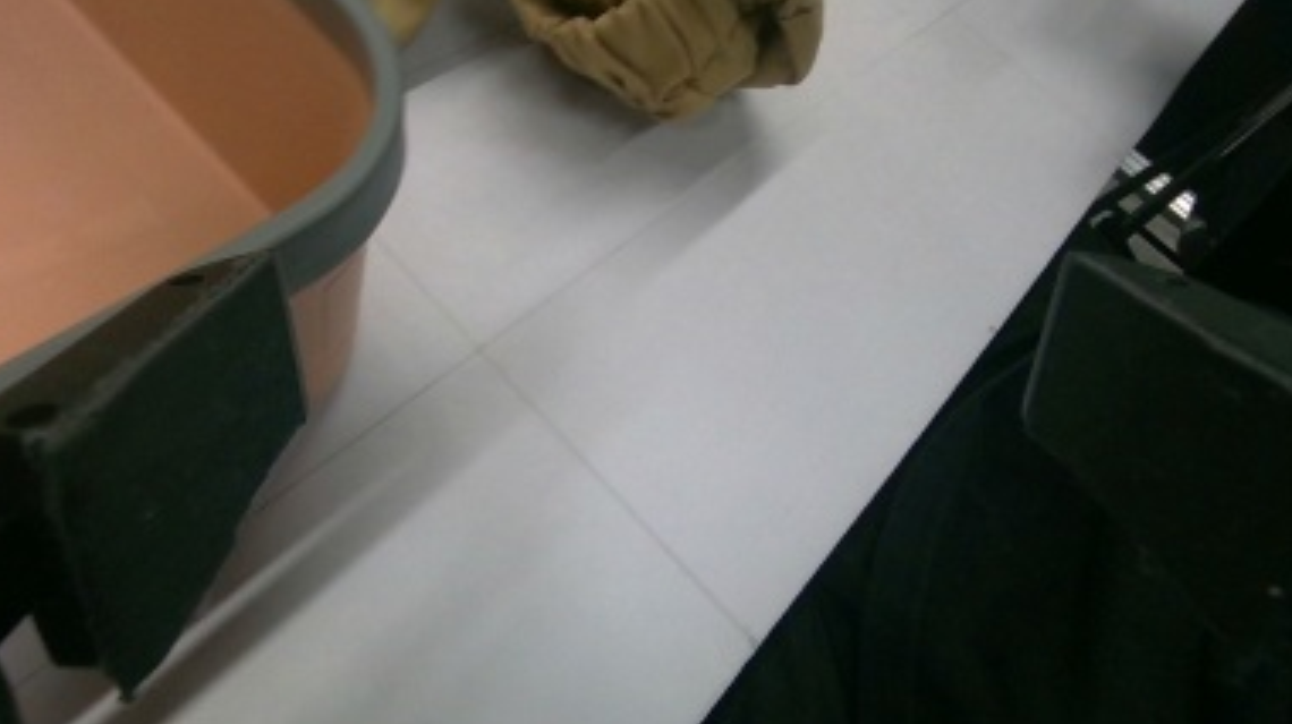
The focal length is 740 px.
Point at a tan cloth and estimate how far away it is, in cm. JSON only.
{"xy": [681, 18], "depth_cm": 20.9}
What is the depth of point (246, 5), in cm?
15.2
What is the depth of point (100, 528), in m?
0.057
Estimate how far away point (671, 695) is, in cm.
17.7
